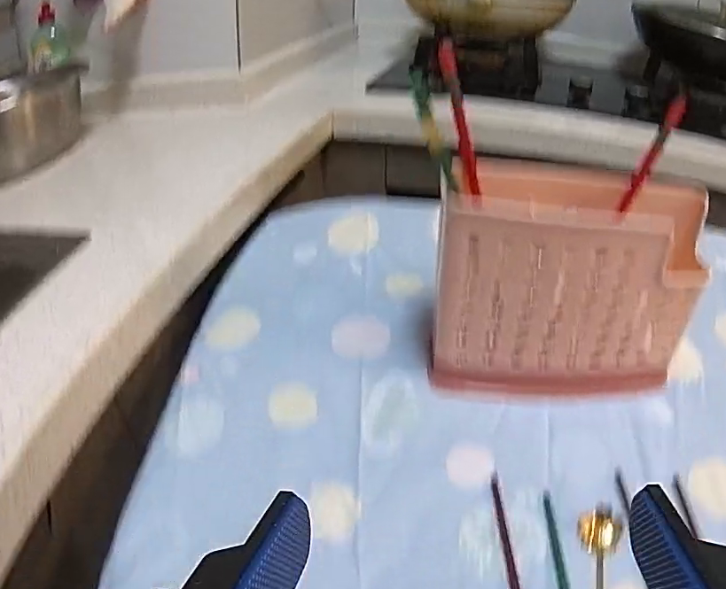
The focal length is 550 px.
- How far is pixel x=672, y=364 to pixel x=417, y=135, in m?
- About 0.470 m, straight-line.
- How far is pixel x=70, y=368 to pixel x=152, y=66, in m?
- About 0.622 m, straight-line.
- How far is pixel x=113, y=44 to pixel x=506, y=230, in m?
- About 0.772 m, straight-line.
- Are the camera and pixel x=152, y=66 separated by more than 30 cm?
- yes
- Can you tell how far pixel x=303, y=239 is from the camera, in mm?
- Somewhere near 541 mm.
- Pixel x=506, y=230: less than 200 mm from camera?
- no
